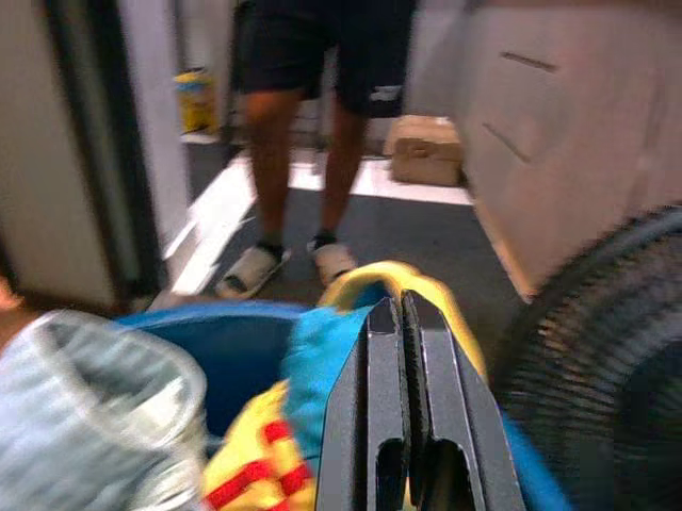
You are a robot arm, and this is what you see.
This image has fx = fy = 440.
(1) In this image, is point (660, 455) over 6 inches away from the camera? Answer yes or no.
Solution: yes
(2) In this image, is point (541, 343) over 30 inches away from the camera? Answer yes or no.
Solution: no
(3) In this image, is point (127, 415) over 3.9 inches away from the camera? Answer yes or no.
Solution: yes
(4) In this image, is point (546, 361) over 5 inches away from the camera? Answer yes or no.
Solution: yes
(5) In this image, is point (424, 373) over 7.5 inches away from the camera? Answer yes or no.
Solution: no
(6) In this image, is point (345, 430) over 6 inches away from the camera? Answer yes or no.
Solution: no
